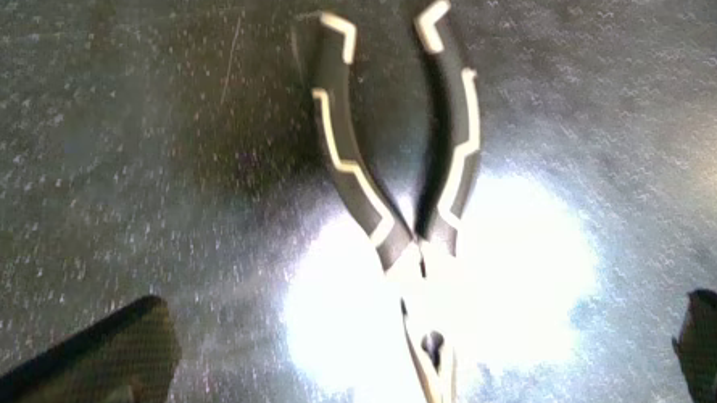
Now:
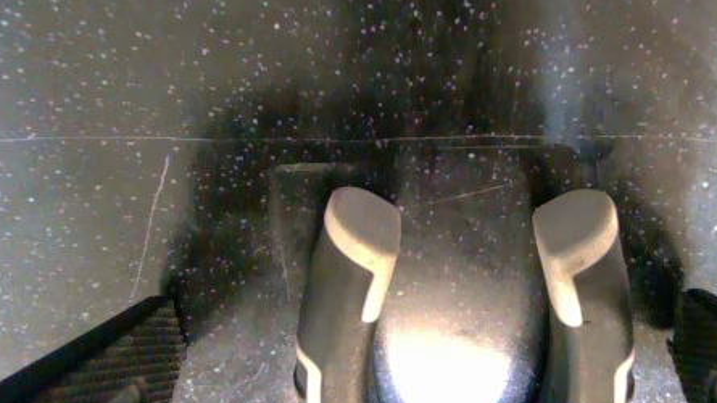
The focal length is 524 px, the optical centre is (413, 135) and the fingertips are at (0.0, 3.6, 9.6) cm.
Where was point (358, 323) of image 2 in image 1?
[341, 68]
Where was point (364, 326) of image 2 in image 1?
[344, 71]
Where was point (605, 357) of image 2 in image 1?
[455, 63]
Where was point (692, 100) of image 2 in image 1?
out of view
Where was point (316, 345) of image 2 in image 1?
[323, 81]
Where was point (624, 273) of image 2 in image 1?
[458, 34]
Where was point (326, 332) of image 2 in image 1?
[327, 73]
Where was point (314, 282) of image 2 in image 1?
[318, 55]
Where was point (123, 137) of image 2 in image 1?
[217, 10]
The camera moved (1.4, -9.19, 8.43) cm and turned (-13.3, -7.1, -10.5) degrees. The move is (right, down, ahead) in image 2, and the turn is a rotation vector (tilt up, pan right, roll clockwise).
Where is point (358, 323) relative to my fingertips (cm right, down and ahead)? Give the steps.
In image 1: (341, 68)
Lens distortion: small
Without the rotation = (341, 68) rotated by (13.3, 7.1, 10.5) degrees = (430, -67)
Disparity in y = -67 - 323 = -390 px
Pixels from centre = -67 - 135 = -202 px
Depth = (focal length * move down - pixels from centre * move ahead) / disparity = (524 * (-9.19) - (-202) * 8.43) / (-390) = (-4815.56 - (-1702.86)) / (-390) = -3112.7 / (-390) = 8.0 cm
Right of the camera = (x - centre x) * depth / focal length = (358 - 413) * 8.0 / 524 = -0.8 cm
Down from the camera = (y - centre y) * depth / focal length = (323 - 135) * 8.0 / 524 = 2.9 cm
Offset = (right, down, depth) - fingertips = (-0.8, 2.9, 8.0) - (0.0, 3.6, 9.6) = (-0.8, -0.7, -1.6) cm
Between the fingers? maybe
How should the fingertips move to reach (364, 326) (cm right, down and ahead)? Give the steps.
In image 1: (344, 71)
Lens distortion: small
Without the rotation = (344, 71) rotated by (13.3, 7.1, 10.5) degrees = (432, -63)
Disparity in y = -63 - 326 = -389 px
Pixels from centre = -63 - 135 = -198 px
Depth = (focal length * move down - pixels from centre * move ahead) / disparity = (524 * (-9.19) - (-198) * 8.43) / (-389) = (-4815.56 - (-1669.14)) / (-389) = -3146.42 / (-389) = 8.1 cm
Right of the camera = (x - centre x) * depth / focal length = (364 - 413) * 8.1 / 524 = -0.8 cm
Down from the camera = (y - centre y) * depth / focal length = (326 - 135) * 8.1 / 524 = 3.0 cm
Offset = (right, down, depth) - fingertips = (-0.8, 3.0, 8.1) - (0.0, 3.6, 9.6) = (-0.8, -0.6, -1.5) cm
Between the fingers? maybe
